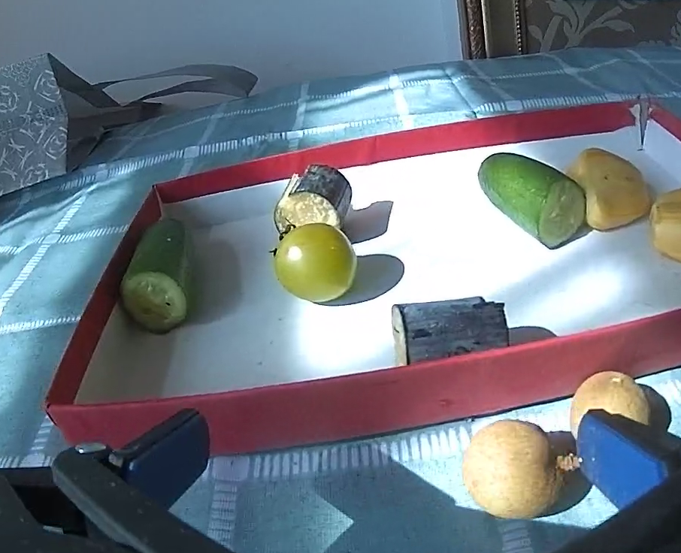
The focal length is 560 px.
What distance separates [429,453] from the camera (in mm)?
177

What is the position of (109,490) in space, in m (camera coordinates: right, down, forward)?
(-0.038, 0.034, 0.081)

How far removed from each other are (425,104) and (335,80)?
0.14m

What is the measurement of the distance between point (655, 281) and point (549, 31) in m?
0.52

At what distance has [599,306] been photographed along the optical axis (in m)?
0.22

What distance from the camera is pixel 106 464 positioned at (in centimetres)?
9.6

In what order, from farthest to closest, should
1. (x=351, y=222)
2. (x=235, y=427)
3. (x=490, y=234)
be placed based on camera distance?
(x=351, y=222), (x=490, y=234), (x=235, y=427)

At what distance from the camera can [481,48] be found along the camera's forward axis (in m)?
0.63

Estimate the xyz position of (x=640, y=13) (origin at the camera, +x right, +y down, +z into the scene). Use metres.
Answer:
(0.387, -0.350, 0.603)

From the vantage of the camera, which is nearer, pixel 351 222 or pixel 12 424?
pixel 12 424

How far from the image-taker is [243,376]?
0.22 metres

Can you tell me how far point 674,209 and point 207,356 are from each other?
219 mm

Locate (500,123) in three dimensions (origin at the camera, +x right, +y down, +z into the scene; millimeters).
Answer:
(96, -93, 320)

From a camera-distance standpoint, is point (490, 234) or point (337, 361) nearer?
point (337, 361)

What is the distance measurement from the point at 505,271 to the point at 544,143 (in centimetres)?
12.1

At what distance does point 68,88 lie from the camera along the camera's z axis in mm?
472

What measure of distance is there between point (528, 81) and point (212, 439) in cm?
44.9

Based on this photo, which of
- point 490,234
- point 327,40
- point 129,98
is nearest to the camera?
point 490,234

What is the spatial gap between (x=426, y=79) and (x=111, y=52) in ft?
1.50

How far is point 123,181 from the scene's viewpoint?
44.5 cm

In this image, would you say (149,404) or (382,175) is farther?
(382,175)

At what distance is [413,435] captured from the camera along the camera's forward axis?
0.605 ft

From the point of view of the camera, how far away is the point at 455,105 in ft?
1.49
